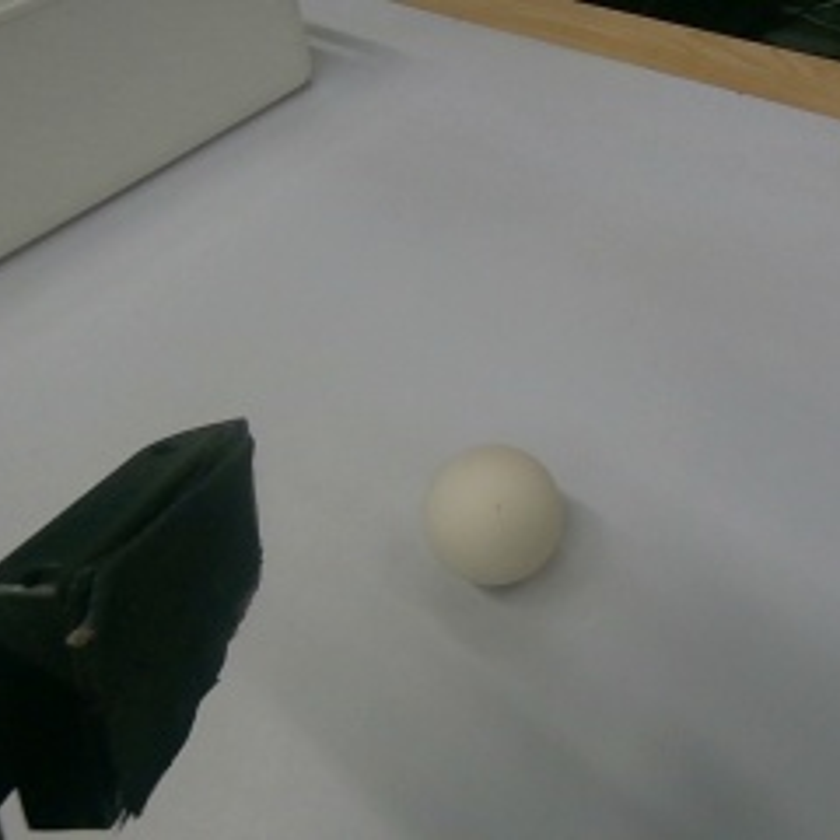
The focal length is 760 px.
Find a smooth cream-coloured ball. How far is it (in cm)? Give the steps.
Location: (495, 505)
Edge pixels: (462, 453), (524, 579)
Size in pixels = sqrt((524 - 462)^2 + (579 - 453)^2) = 140 px
Real size: about 3.8 cm
Depth = focal length * real size / size in pixels = 760 * 3.8 / 140 = 20.6 cm
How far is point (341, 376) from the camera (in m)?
0.289
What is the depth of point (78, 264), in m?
0.349
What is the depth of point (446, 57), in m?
0.454
